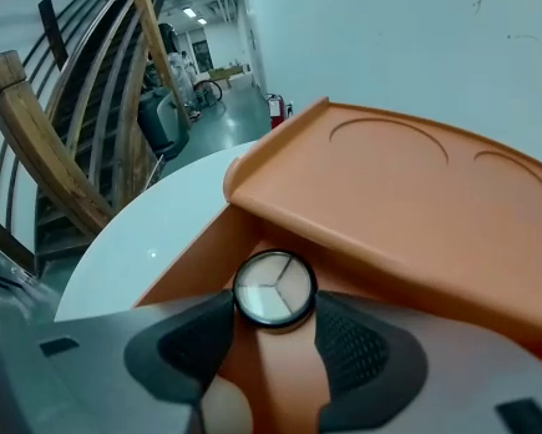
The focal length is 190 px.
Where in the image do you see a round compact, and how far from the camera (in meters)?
(273,287), 0.106 meters

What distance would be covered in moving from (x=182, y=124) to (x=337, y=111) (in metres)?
2.540

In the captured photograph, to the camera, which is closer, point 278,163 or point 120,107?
point 278,163

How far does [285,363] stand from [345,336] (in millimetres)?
48

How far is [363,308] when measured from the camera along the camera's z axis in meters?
0.074

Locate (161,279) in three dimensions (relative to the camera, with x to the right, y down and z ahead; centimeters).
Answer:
(-5.9, 3.5, 9.3)

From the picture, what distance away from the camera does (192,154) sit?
1990mm

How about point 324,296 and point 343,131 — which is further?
point 343,131

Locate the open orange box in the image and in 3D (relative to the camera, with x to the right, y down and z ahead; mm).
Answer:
(188, 250), at (-44, 18, 98)

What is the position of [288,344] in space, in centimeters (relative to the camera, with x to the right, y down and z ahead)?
(1.0, 7.8, 10.4)

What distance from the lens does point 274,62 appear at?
134.9 cm

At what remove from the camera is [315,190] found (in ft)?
0.320

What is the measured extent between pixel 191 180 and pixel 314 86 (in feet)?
2.671

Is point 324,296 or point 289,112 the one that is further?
point 289,112

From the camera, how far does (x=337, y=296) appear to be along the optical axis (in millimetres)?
91

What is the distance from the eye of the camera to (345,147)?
115 millimetres

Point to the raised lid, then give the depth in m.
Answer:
(431, 198), 0.082 m

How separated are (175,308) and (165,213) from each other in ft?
0.532

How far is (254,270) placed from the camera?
4.32 inches

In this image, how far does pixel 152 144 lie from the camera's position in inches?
68.98
